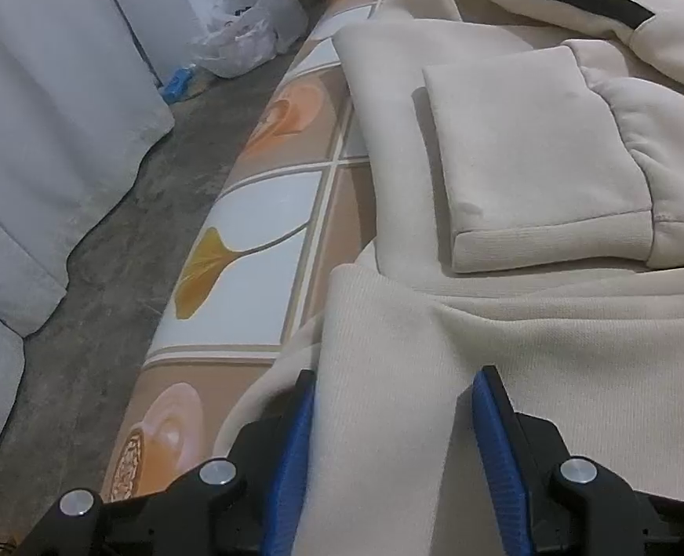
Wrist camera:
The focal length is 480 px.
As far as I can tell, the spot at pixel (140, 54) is 161.2 cm from the camera.
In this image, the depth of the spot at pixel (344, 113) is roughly 23.7 cm.
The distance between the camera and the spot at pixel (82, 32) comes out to 114.5 cm.
